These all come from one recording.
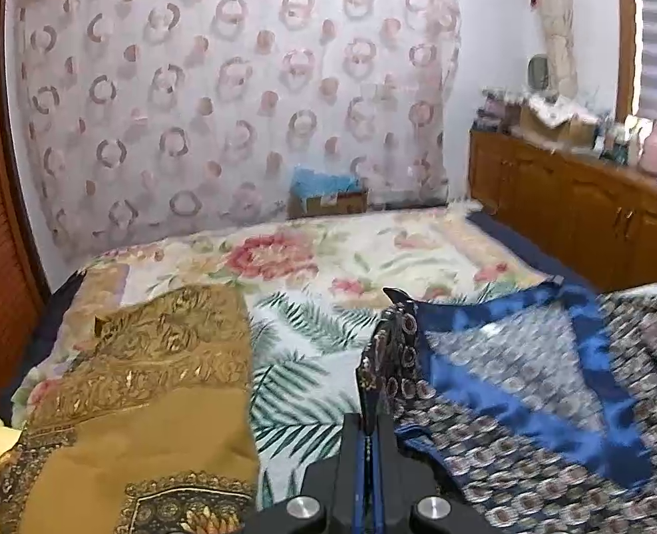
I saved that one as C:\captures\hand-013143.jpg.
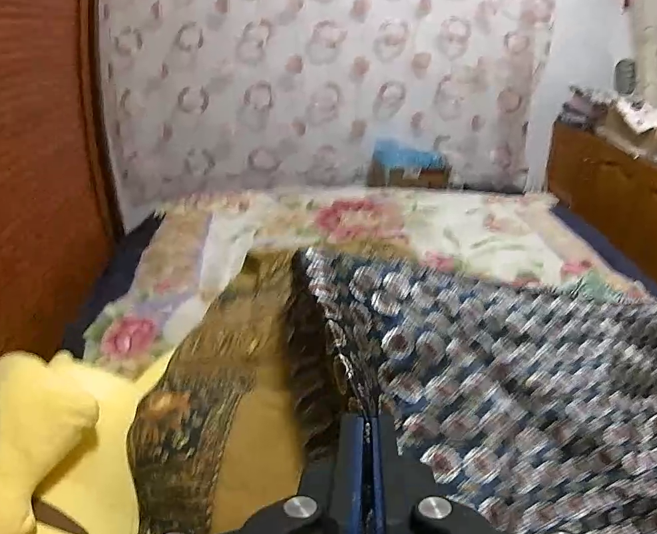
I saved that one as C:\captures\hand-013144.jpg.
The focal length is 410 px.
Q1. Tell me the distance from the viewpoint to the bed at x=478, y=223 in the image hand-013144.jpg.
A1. ~1199 millimetres.

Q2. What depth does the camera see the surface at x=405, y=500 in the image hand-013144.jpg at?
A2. ~75 millimetres.

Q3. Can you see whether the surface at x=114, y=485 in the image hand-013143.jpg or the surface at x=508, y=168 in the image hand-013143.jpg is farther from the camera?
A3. The surface at x=508, y=168 in the image hand-013143.jpg.

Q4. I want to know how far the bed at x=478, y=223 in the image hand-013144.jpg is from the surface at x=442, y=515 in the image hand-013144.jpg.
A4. ~1228 millimetres.

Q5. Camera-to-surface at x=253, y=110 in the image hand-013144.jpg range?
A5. ~1840 millimetres.

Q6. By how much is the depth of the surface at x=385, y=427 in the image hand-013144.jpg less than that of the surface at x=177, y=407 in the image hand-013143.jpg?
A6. 105 millimetres.

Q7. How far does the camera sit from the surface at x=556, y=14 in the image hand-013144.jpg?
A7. ~1611 millimetres.

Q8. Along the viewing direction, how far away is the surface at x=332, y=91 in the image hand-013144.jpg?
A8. ~1826 millimetres.

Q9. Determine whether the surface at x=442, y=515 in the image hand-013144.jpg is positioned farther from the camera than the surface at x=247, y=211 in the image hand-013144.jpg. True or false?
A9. False.

